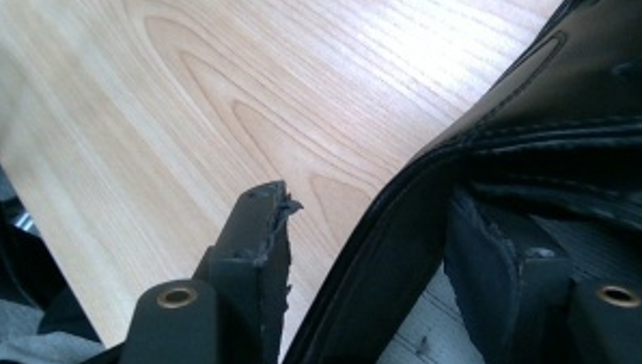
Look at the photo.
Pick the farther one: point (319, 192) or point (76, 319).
point (76, 319)
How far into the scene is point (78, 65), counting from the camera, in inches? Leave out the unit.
11
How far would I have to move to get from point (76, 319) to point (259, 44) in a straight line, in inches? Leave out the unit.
9
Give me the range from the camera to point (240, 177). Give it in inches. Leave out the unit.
9
